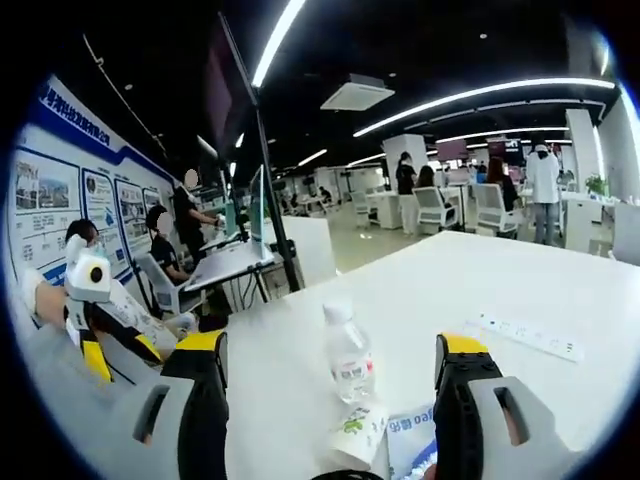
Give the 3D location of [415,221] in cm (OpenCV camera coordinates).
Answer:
(139.7, -35.4, 323.8)

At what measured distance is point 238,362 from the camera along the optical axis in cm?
36.5

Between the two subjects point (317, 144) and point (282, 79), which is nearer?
point (282, 79)

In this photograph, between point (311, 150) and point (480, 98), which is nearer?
point (480, 98)

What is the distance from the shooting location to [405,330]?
0.39 meters

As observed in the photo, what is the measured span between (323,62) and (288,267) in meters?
2.66

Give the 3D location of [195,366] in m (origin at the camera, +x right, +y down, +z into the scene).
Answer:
(-0.055, 0.051, 0.062)

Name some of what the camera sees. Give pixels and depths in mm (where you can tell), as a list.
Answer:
- bottle [349, 356]: 219 mm
- white power strip [525, 335]

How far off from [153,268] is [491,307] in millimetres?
1995

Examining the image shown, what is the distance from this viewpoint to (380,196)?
4097mm

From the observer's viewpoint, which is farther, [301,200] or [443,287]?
[301,200]

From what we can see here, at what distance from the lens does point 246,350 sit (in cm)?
40.6

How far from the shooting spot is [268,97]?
2.58 metres

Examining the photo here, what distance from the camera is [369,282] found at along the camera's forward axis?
25.20 inches

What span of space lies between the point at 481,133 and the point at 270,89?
483.9 cm

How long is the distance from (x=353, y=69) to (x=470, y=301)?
3.05 meters

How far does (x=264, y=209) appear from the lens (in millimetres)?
507

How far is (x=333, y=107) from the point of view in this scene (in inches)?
115.00
